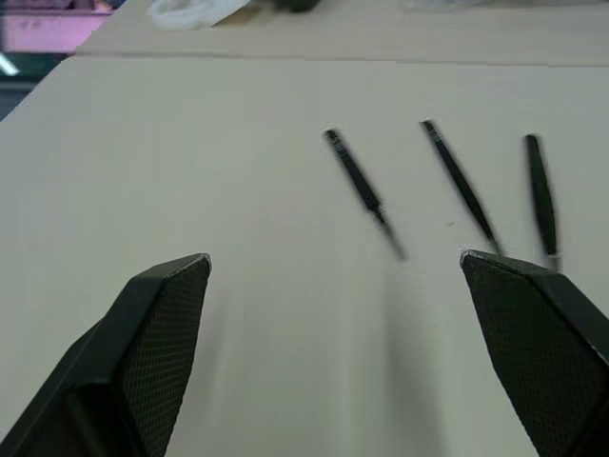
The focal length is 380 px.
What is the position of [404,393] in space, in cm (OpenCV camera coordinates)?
(4.0, 6.6, 14.8)

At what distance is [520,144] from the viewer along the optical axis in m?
0.243

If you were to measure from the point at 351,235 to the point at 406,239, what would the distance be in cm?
2.9

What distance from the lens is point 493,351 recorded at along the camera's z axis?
0.087 meters

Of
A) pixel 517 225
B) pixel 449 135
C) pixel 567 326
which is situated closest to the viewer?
pixel 567 326

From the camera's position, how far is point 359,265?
0.190 meters

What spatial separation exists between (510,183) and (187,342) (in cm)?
20.9

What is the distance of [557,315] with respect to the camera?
65 millimetres

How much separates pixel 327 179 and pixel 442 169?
0.071 meters

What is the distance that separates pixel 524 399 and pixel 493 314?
0.019 m

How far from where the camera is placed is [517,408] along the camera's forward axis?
0.252 ft

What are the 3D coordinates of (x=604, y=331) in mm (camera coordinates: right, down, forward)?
(49, 17, 61)

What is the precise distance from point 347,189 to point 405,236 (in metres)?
0.047

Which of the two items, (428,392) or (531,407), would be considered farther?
(428,392)

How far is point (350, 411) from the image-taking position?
14.5 cm

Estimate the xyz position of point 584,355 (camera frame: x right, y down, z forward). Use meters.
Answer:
(0.045, 0.020, 0.059)

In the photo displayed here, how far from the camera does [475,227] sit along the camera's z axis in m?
0.201

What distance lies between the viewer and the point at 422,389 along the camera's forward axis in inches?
5.85

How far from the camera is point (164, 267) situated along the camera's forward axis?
0.090 metres

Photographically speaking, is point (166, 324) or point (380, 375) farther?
point (380, 375)

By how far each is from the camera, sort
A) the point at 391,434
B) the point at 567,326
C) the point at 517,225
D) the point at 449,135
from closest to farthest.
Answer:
the point at 567,326, the point at 391,434, the point at 517,225, the point at 449,135

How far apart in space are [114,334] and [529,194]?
22.5 cm

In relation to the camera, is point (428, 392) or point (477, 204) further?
point (477, 204)
